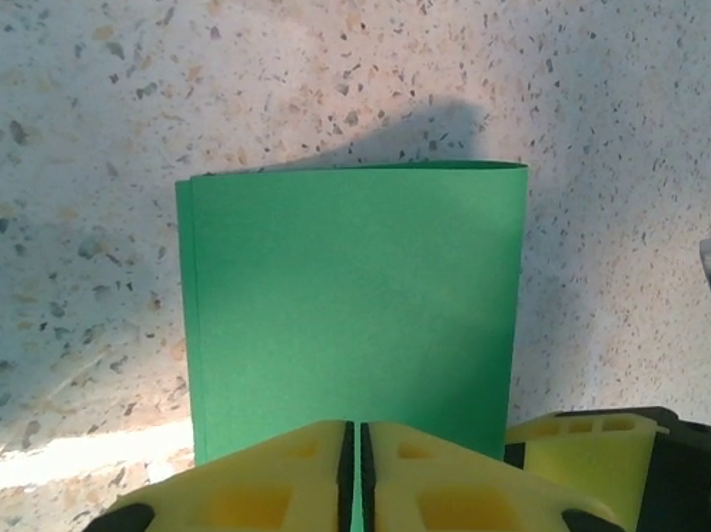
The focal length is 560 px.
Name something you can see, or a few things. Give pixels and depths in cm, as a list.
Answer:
- paper (351,301): 12.4 cm

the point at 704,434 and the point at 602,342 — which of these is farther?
the point at 602,342

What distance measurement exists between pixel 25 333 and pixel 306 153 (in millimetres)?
65

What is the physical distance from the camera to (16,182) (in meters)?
0.088

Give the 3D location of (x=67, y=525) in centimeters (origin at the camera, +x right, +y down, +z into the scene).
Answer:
(-5.5, 4.9, 10.6)

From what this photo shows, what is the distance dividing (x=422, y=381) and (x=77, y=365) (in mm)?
76

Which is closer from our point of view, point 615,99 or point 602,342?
point 615,99

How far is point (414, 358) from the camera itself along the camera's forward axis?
0.133 metres

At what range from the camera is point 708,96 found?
10.56 inches

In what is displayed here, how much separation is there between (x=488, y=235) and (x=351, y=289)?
3.5 centimetres

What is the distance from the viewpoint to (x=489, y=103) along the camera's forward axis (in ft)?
0.527

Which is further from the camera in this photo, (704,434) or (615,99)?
(615,99)

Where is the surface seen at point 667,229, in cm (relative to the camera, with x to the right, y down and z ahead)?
(15.0, -1.8, 26.7)

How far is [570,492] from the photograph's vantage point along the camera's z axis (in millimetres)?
69

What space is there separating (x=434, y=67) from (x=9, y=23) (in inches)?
3.79

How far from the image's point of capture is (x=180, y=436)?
118mm

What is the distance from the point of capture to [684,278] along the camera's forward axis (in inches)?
11.61

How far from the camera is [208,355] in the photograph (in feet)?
0.379
